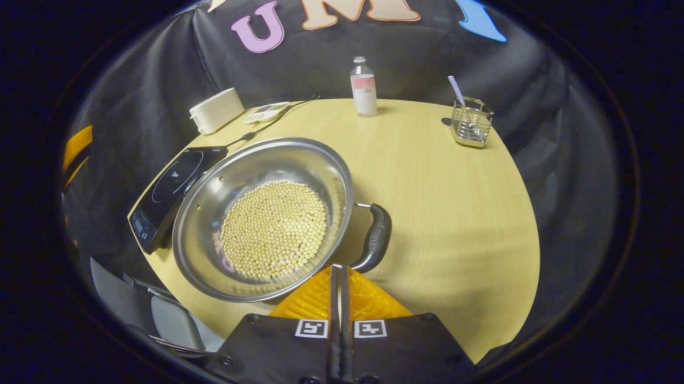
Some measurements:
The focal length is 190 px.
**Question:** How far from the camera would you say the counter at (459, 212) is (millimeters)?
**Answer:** 231mm.

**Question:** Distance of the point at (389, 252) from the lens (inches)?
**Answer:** Close to 8.4in.

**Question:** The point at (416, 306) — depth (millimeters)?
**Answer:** 158mm, roughly.

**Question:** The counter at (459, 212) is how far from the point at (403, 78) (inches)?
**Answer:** Just about 19.7in.

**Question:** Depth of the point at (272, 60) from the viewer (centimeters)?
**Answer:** It's roughly 50.9cm from the lens.

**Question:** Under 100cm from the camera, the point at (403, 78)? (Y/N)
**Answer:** Y.

